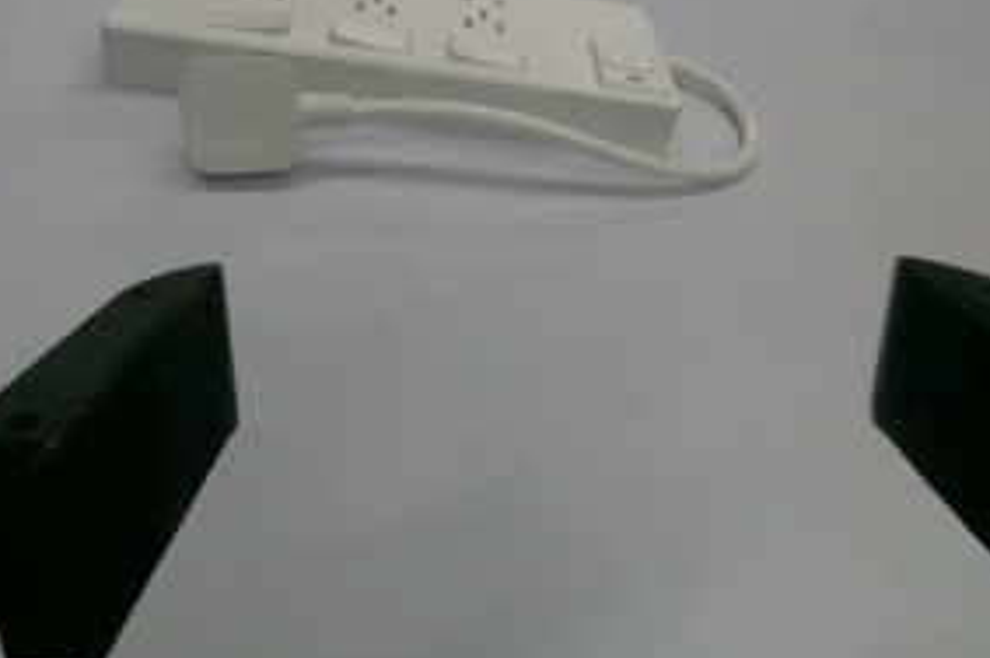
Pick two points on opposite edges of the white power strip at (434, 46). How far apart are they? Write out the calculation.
Physical size ≈ 21.0 cm
Endpoints: (115, 6), (671, 76)
Size in the image = √((671 − 115)² + (76 − 6)²) = 560 px
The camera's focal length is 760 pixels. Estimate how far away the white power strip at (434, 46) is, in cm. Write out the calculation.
Distance from the camera = focal length × physical size / size in the image = 760 × 21.0 / 560 = 28.5 cm
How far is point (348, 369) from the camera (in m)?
0.204
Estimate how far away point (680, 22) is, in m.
0.403
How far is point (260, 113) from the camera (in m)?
0.240
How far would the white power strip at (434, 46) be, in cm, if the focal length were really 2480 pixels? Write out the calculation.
Distance from the camera = focal length × physical size / size in the image = 2480 × 21.0 / 560 = 93.0 cm
